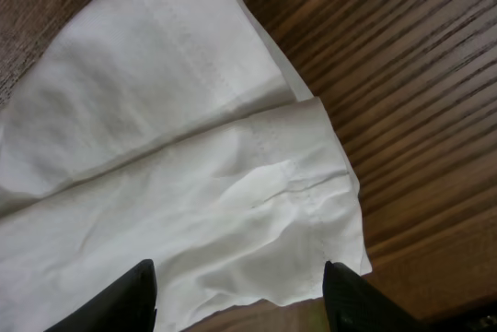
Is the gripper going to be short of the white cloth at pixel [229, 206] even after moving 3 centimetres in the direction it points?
yes
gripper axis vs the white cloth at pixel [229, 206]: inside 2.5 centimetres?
yes
